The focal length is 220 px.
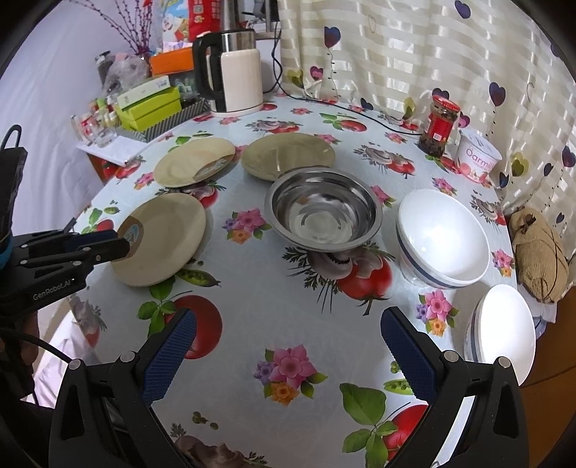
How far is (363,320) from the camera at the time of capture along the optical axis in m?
0.197

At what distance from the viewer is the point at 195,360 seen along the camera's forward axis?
0.174m

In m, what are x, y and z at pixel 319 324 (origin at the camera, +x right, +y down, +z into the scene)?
(0.030, 0.074, 0.196)

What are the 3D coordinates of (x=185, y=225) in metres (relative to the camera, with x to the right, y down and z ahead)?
(-0.130, -0.024, 0.261)

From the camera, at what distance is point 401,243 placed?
0.174 m

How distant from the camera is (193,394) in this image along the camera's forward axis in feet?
0.505

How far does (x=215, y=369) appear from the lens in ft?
0.559

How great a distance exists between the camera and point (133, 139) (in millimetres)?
472

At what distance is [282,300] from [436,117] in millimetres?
453

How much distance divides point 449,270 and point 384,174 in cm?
20.1

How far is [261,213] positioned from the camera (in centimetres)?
27.8

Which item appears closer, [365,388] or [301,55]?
[365,388]

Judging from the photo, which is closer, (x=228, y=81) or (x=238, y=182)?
(x=238, y=182)

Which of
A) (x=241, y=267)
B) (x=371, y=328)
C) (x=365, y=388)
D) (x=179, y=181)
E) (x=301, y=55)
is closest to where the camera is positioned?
(x=365, y=388)

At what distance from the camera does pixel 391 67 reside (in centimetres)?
37.6

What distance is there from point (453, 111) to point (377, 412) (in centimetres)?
50.5

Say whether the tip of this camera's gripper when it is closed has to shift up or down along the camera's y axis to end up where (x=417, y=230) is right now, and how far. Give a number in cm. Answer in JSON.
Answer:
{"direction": "up", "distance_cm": 5.1}

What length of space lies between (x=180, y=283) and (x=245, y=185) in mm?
167

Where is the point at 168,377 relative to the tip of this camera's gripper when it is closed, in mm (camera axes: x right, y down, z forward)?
(-51, 19, -58)

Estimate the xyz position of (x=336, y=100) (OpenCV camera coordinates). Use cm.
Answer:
(14.3, -42.3, 54.0)

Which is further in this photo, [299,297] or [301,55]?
[301,55]

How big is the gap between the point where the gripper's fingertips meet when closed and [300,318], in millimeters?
79

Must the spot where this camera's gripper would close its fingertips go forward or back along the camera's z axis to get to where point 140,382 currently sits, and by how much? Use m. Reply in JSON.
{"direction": "back", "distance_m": 0.076}

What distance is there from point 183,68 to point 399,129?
0.639 meters

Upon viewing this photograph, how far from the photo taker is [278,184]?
25.2cm

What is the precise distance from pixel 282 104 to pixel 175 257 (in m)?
0.518

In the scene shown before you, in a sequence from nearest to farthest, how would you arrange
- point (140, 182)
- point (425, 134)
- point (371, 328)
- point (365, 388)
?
1. point (365, 388)
2. point (371, 328)
3. point (140, 182)
4. point (425, 134)
